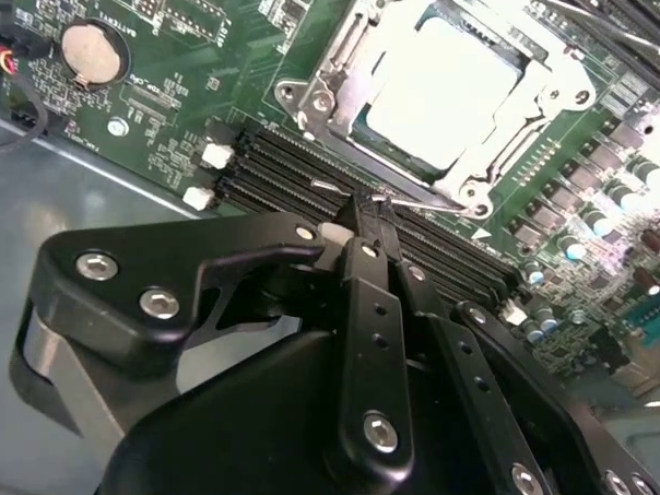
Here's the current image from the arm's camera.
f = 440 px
**Point to a thin lever.**
425,202

